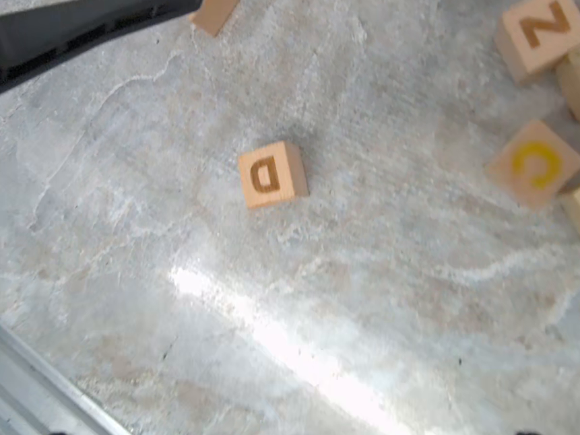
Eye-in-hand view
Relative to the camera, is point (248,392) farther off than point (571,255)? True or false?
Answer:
true
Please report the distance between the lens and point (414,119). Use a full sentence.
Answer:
Along the camera's viewing axis, point (414,119) is 25 cm out.
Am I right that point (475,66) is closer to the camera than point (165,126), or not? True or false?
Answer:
true
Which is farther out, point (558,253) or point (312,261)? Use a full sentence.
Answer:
Looking at point (558,253) and point (312,261), the one further back is point (312,261).
